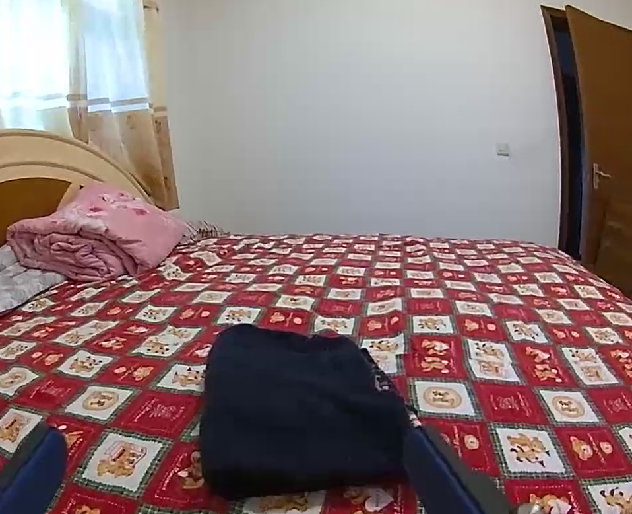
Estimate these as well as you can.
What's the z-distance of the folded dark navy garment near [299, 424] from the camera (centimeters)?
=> 36.7 cm.
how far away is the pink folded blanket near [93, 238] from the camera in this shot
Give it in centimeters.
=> 107.7 cm.
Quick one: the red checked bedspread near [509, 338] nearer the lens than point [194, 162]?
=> Yes.
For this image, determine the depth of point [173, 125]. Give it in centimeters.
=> 241.5 cm.
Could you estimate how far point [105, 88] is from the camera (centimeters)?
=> 159.3 cm.
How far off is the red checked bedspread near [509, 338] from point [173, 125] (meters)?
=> 2.367 m.
